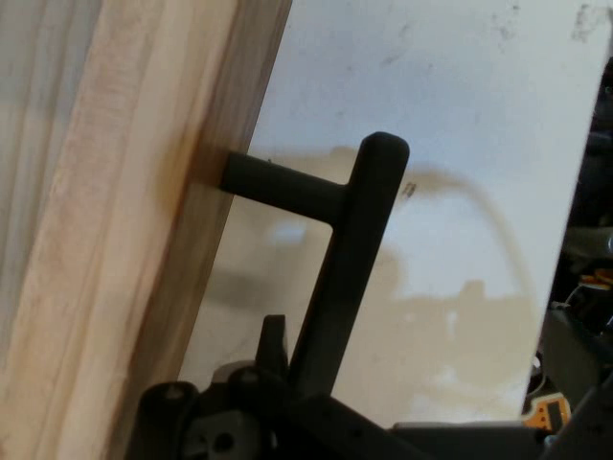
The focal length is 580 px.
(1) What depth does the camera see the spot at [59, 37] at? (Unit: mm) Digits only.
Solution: 250
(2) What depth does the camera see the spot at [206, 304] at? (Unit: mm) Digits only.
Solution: 257
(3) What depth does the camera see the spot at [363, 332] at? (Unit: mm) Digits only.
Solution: 258
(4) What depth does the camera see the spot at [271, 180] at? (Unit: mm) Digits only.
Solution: 179
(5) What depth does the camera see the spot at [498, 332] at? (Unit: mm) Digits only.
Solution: 257
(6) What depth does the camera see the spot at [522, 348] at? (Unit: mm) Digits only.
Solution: 257
